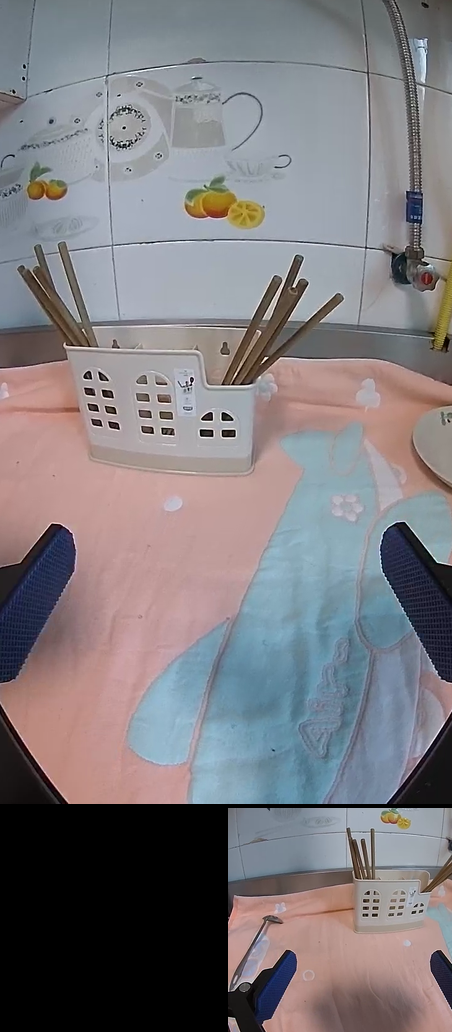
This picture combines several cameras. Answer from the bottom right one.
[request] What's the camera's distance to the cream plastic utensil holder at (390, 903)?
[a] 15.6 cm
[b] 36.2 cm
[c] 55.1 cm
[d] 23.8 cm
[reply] [b]
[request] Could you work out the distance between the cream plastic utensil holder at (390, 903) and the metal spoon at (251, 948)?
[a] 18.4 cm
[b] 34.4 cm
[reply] [b]
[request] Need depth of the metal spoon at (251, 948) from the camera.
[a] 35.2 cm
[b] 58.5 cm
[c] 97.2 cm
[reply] [a]
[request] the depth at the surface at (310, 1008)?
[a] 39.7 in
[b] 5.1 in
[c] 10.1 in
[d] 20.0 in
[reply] [c]
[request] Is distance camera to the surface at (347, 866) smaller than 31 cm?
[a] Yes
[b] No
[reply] [b]
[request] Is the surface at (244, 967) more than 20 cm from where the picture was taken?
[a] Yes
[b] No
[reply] [a]
